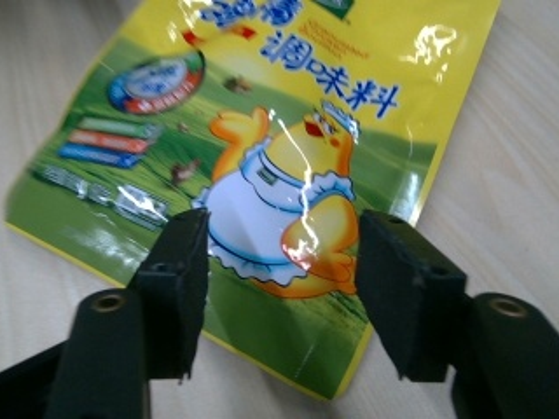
Is the distance from the camera to the surface at column 177, row 27 greater than the distance to the surface at column 189, row 252? Format: JSON
=> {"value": true}
Range to the surface at column 449, row 283? Answer in metres. Format: JSON
=> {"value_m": 0.070}
distance from the surface at column 189, row 252 to the surface at column 289, row 112? Answer in metres. Format: JSON
=> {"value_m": 0.086}
